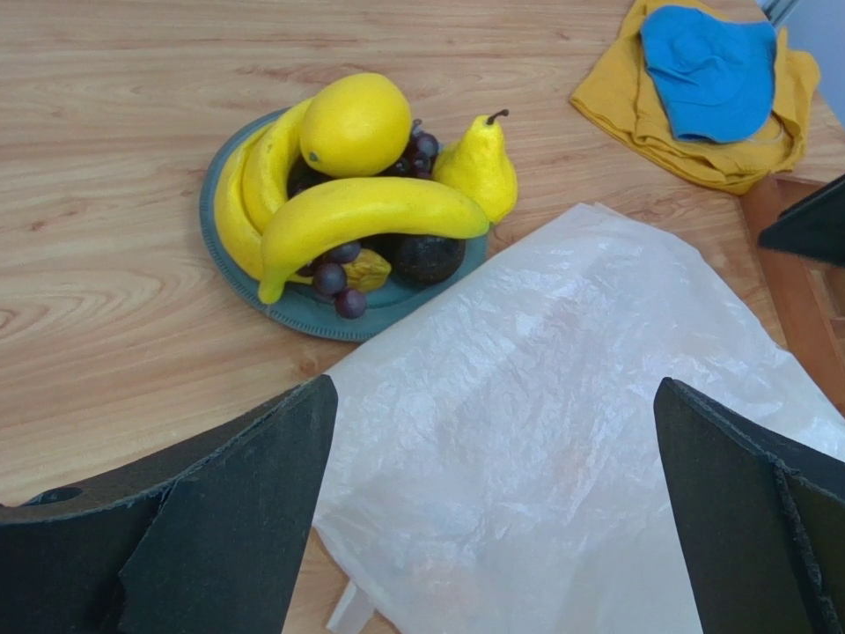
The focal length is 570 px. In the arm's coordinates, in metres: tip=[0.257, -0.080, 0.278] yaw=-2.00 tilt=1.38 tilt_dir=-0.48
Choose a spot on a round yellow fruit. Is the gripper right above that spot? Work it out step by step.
Round yellow fruit: at (353, 121)
Where the gripper would land: (373, 536)
Error right in the image ~ -0.054 m
Error up in the image ~ 0.237 m
Image right, in the arm's axes = (cos(yaw), sin(yaw)) = (cos(-2.00), sin(-2.00)) = (-0.416, -0.909)
Image up, in the arm's axes = (-sin(yaw), cos(yaw)) = (0.909, -0.416)
Move = error right * image right + error up * image up = -0.054 * (-0.416, -0.909) + 0.237 * (0.909, -0.416) = (0.238, -0.050) m
New position = tip + move = (0.257, -0.080) + (0.238, -0.050) = (0.495, -0.130) m
Distance to move = sqrt(0.238**2 + (-0.050)**2) = 0.243 m
Lined up (within 0.02 m)? 0.243 >= 0.02, so no
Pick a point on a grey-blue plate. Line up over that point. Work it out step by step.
Grey-blue plate: at (224, 258)
Where the gripper would land: (373, 536)
Error right in the image ~ -0.127 m
Error up in the image ~ 0.174 m
Image right, in the arm's axes = (cos(yaw), sin(yaw)) = (cos(-2.00), sin(-2.00)) = (-0.416, -0.909)
Image up, in the arm's axes = (-sin(yaw), cos(yaw)) = (0.909, -0.416)
Move = error right * image right + error up * image up = -0.127 * (-0.416, -0.909) + 0.174 * (0.909, -0.416) = (0.211, 0.043) m
New position = tip + move = (0.257, -0.080) + (0.211, 0.043) = (0.468, -0.037) m
Distance to move = sqrt(0.211**2 + 0.043**2) = 0.215 m
Lined up before moving (within 0.02 m)? 0.215 >= 0.02, so no
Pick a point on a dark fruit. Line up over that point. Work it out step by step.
Dark fruit: at (426, 258)
Where the gripper would land: (373, 536)
Error right in the image ~ 0.010 m
Error up in the image ~ 0.184 m
Image right, in the arm's axes = (cos(yaw), sin(yaw)) = (cos(-2.00), sin(-2.00)) = (-0.416, -0.909)
Image up, in the arm's axes = (-sin(yaw), cos(yaw)) = (0.909, -0.416)
Move = error right * image right + error up * image up = 0.010 * (-0.416, -0.909) + 0.184 * (0.909, -0.416) = (0.163, -0.086) m
New position = tip + move = (0.257, -0.080) + (0.163, -0.086) = (0.420, -0.166) m
Distance to move = sqrt(0.163**2 + (-0.086)**2) = 0.184 m
Lined up before moving (within 0.02 m)? 0.184 >= 0.02, so no
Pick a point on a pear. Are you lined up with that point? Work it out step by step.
Pear: at (482, 165)
Where the gripper would land: (373, 536)
Error right in the image ~ 0.041 m
Error up in the image ~ 0.253 m
Image right, in the arm's axes = (cos(yaw), sin(yaw)) = (cos(-2.00), sin(-2.00)) = (-0.416, -0.909)
Image up, in the arm's axes = (-sin(yaw), cos(yaw)) = (0.909, -0.416)
Move = error right * image right + error up * image up = 0.041 * (-0.416, -0.909) + 0.253 * (0.909, -0.416) = (0.213, -0.143) m
New position = tip + move = (0.257, -0.080) + (0.213, -0.143) = (0.470, -0.223) m
Distance to move = sqrt(0.213**2 + (-0.143)**2) = 0.257 m
Lined up (within 0.02 m)? 0.257 >= 0.02, so no
